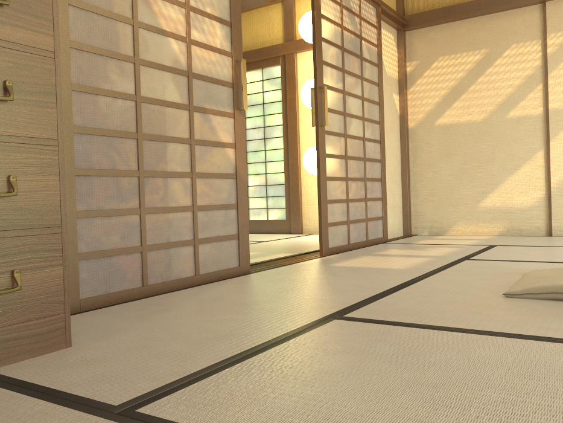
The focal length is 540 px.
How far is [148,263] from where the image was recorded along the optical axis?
2608mm

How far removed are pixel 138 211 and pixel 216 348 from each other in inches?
44.7

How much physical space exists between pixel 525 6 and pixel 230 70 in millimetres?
3520

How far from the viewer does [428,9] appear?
5.67 m

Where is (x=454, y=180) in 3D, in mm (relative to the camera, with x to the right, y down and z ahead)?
(1814, -321, 5628)

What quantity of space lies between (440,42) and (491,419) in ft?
17.2

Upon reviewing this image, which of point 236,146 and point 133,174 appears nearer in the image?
point 133,174

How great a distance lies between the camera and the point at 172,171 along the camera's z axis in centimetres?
275

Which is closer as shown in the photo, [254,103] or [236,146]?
[236,146]

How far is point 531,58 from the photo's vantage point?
5.18 m

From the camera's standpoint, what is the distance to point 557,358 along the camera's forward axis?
1.41 m

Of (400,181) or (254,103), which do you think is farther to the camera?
(254,103)

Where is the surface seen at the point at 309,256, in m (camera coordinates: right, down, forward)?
(0.22, 0.35, 4.13)

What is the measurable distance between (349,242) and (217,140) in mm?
1813

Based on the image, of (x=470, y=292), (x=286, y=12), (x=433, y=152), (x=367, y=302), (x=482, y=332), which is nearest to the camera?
(x=482, y=332)

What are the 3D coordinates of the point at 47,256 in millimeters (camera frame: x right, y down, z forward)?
(-709, 136, 1620)

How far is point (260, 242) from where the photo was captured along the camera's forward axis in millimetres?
5487

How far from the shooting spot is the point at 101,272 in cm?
238

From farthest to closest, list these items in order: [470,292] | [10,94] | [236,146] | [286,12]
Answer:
[286,12], [236,146], [470,292], [10,94]

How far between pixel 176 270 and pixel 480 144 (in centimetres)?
386

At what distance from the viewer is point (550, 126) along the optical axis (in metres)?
5.09

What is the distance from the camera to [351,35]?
459cm

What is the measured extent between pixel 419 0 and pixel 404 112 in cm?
120
